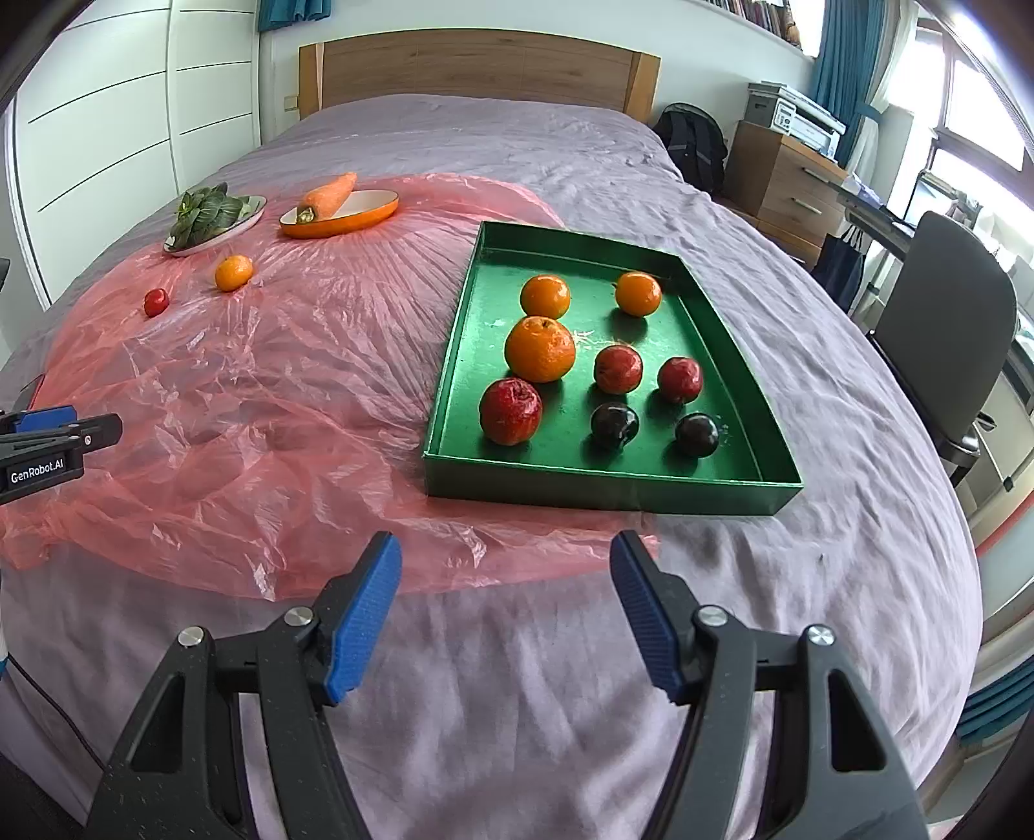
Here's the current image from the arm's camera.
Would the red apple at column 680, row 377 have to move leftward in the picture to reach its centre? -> Yes.
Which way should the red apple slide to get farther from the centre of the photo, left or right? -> Right.
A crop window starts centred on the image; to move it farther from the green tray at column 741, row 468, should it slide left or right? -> Left.
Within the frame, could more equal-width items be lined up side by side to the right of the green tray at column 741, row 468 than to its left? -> No.
